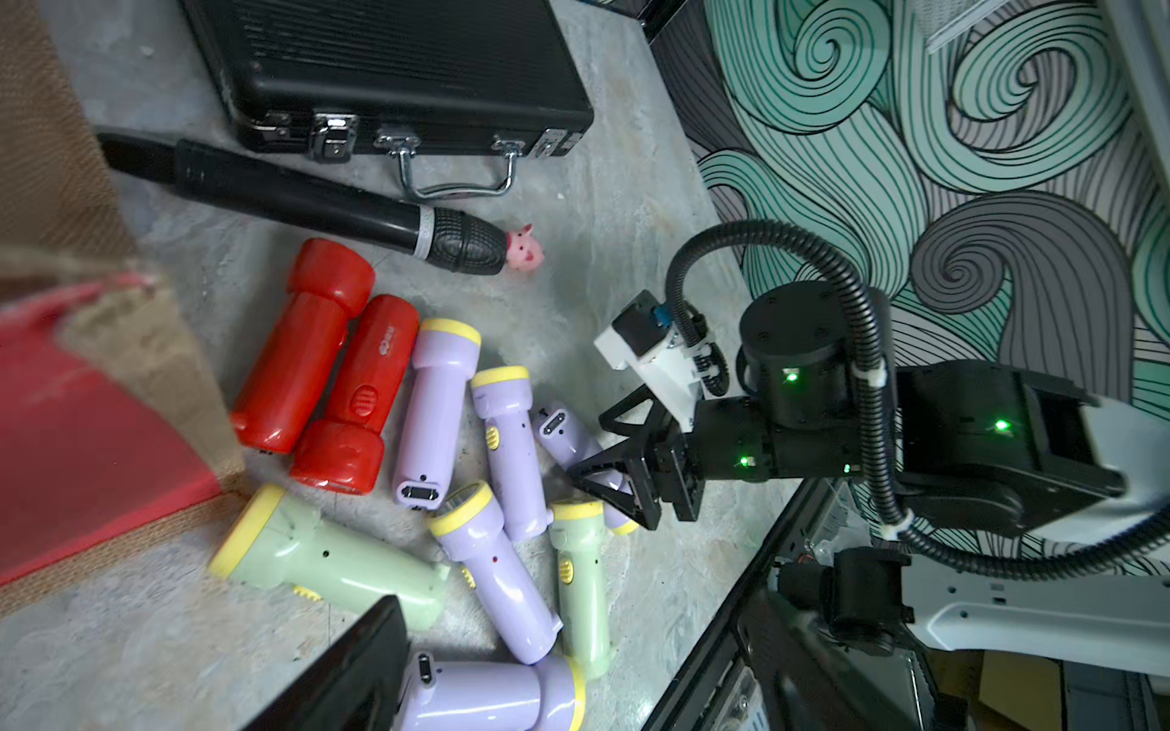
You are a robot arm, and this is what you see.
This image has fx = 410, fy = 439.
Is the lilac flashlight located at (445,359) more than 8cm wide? no
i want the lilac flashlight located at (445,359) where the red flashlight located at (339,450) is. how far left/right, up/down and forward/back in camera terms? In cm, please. left by 4.6cm, down by 5.1cm, back by 4.9cm
